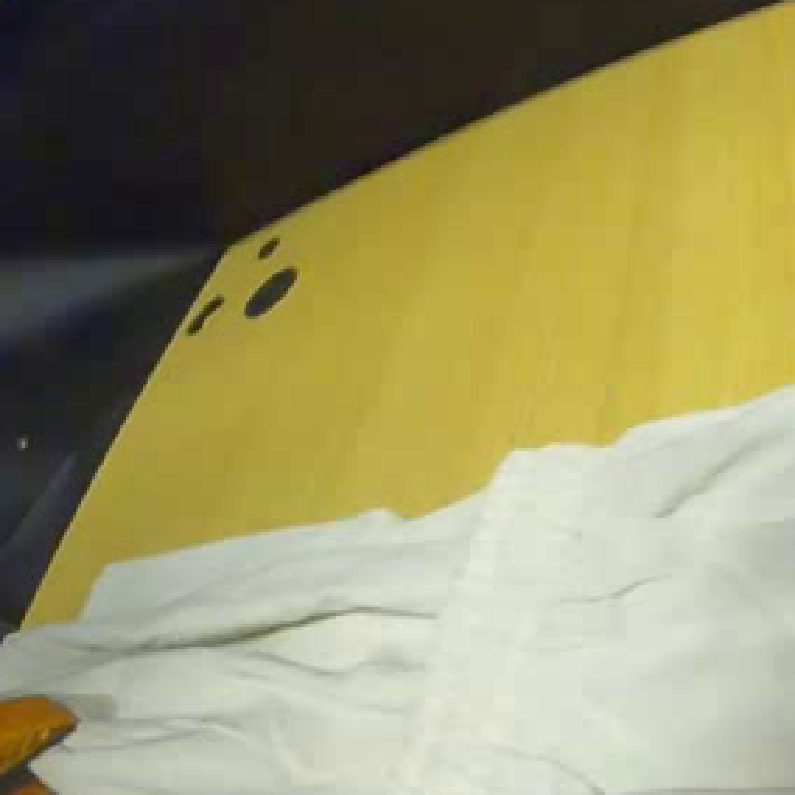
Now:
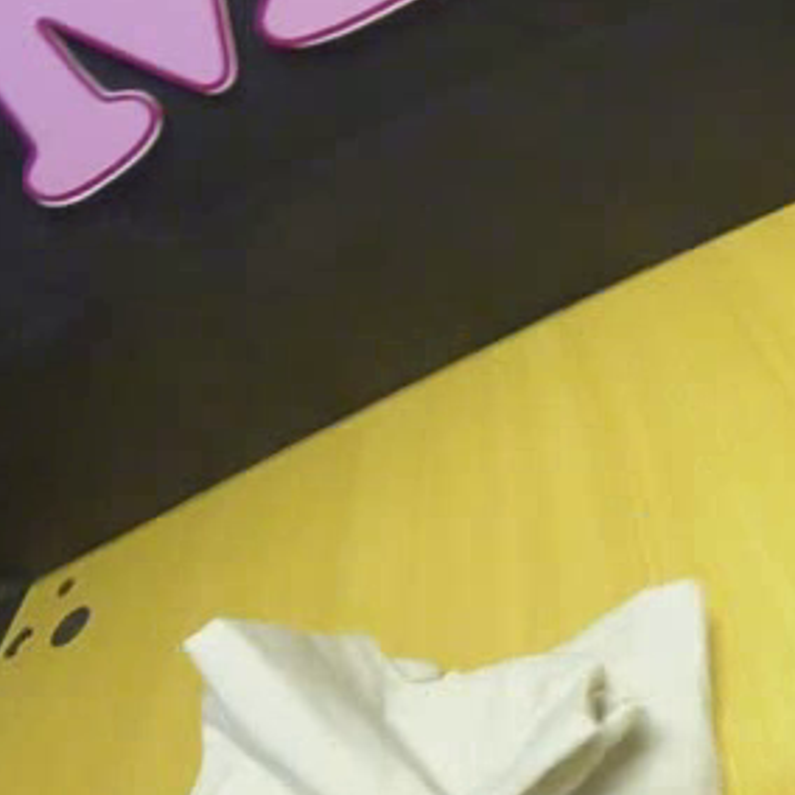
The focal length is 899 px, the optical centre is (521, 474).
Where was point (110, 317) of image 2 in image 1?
out of view
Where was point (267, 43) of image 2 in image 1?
out of view
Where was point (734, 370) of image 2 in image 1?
out of view
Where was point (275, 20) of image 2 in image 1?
out of view
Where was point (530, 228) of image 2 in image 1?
out of view
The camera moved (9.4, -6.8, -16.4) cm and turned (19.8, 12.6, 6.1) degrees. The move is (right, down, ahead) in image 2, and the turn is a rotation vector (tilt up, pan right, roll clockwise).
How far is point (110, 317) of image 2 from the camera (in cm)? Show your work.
Match in image 1: out of view, so can't triangulate
Estimated depth: about 69.6 cm
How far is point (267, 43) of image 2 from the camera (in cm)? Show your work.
Match in image 1: out of view, so can't triangulate
Estimated depth: about 54.9 cm
